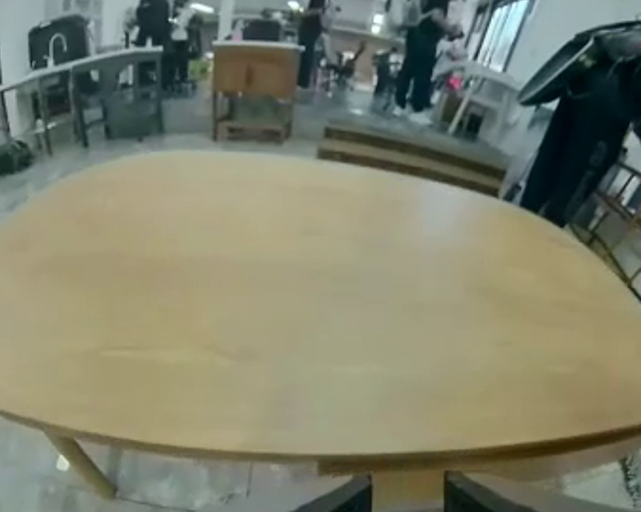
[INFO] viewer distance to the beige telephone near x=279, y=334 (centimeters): no beige telephone in view
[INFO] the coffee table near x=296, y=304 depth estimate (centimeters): 21.4
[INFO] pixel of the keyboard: not visible
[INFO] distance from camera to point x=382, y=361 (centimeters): 17.1
